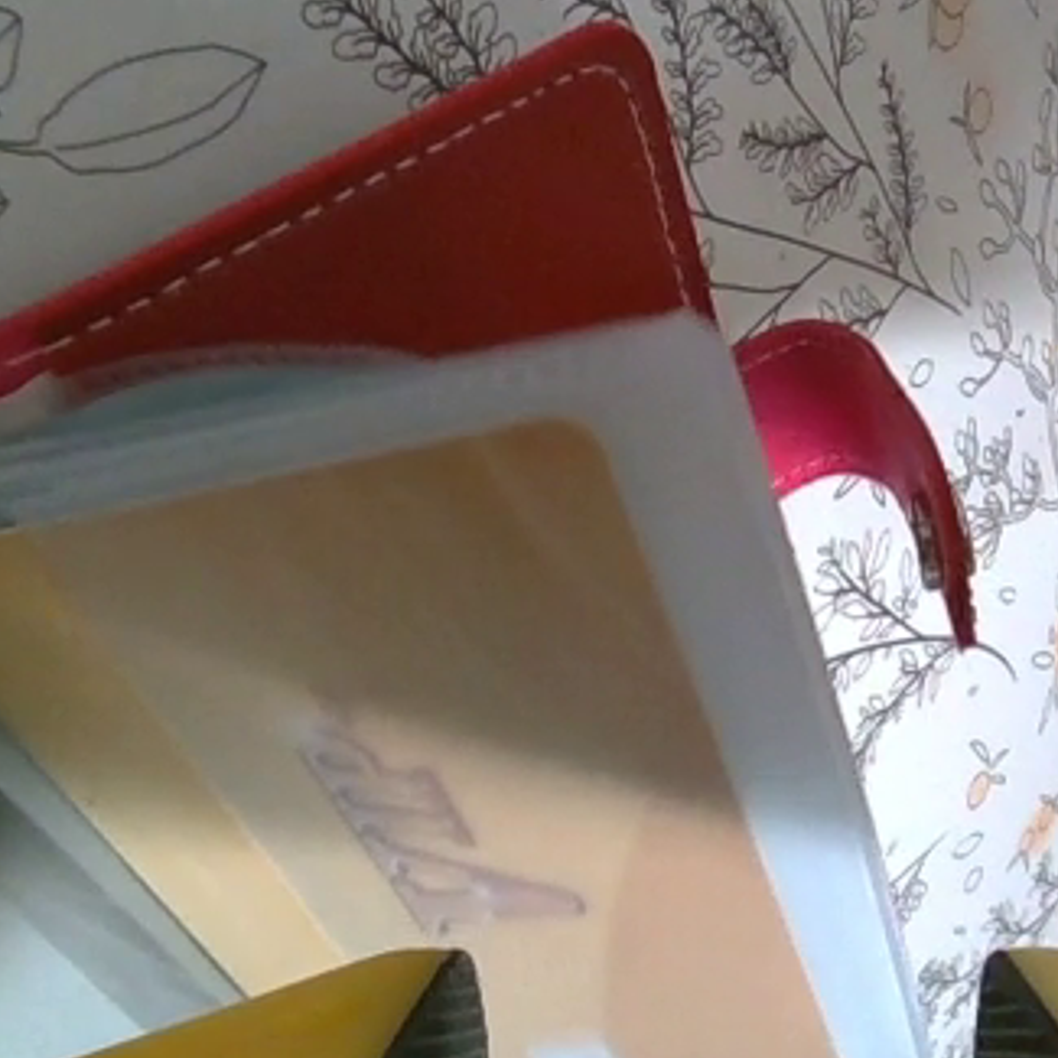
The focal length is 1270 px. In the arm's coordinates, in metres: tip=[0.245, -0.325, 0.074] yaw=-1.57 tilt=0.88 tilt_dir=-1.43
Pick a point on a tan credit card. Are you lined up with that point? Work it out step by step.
Tan credit card: pixel (408, 740)
Where the gripper would land if it went straight down: (466, 859)
Offset right in the image ≈ -0.007 m
Offset up in the image ≈ 0.016 m
Image right, in the arm's axes = (cos(yaw), sin(yaw)) = (cos(-1.57), sin(-1.57)) = (0.001, -1.000)
Image up, in the arm's axes = (-sin(yaw), cos(yaw)) = (1.000, 0.001)
Move = offset right × image right + offset up × image up = -0.007 × (0.001, -1.000) + 0.016 × (1.000, 0.001) = (0.016, 0.007) m
Target = tip + move = (0.245, -0.325) + (0.016, 0.007) = (0.261, -0.318) m
Distance to move = √(0.016² + 0.007²) = 0.017 m
Lined up (within 0.02 m)? 0.017 < 0.02, so yes
